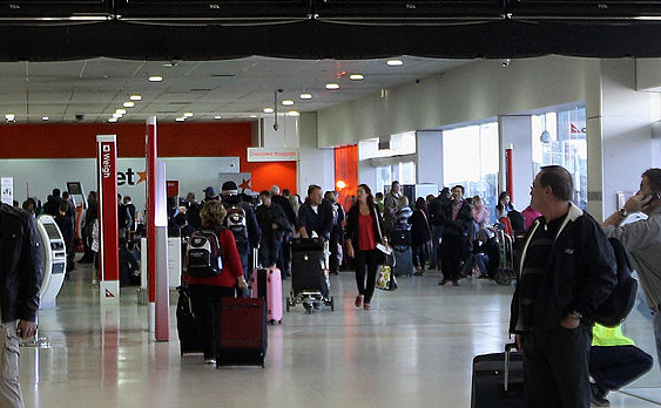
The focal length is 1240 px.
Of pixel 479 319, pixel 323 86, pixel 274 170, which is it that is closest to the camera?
pixel 479 319

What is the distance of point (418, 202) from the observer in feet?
80.0

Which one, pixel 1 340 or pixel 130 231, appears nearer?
pixel 1 340

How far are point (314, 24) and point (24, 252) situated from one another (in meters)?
2.14

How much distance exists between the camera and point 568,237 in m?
6.02

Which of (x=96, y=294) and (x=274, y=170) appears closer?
(x=96, y=294)

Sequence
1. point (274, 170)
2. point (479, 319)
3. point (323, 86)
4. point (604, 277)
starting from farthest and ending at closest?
point (274, 170) → point (323, 86) → point (479, 319) → point (604, 277)

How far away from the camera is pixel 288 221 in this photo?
1852 centimetres

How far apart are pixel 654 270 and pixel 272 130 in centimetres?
3255

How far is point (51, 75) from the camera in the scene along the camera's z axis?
25047 millimetres

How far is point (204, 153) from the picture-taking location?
41817 mm

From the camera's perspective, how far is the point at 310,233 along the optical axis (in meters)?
17.8

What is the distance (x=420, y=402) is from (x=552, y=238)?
3122 mm

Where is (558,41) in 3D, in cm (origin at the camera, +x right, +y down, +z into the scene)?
(139, -99, 768)

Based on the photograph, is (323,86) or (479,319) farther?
(323,86)

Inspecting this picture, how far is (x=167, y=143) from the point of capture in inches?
1630

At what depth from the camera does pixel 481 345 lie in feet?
41.0

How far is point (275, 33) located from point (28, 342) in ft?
22.6

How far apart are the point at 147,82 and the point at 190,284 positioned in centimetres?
1609

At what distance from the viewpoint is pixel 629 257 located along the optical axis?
7.15m

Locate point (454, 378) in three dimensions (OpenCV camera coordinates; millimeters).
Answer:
(1013, 1421, 10153)

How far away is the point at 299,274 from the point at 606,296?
10.8 m

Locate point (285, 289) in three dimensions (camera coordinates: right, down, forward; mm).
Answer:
(-775, 1477, 21540)
